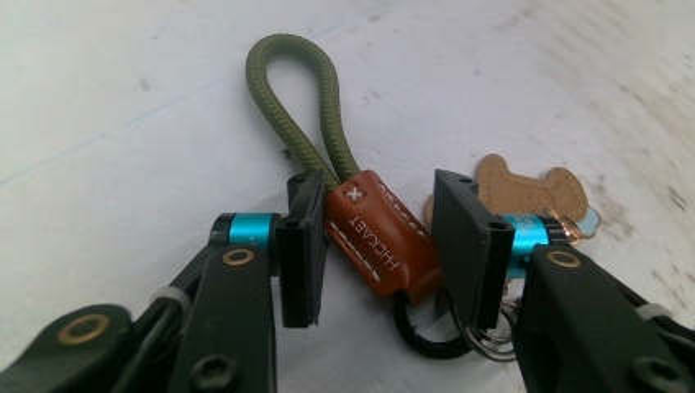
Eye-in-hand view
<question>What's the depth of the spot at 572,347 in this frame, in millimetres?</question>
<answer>53 millimetres</answer>
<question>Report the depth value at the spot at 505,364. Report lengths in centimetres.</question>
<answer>9.6 centimetres</answer>
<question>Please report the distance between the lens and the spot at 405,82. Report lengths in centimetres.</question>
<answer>14.2 centimetres</answer>
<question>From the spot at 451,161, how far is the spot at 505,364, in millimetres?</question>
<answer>68 millimetres</answer>
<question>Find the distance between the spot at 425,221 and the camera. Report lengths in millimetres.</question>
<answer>116 millimetres</answer>
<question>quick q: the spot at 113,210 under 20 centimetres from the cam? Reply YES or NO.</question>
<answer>YES</answer>
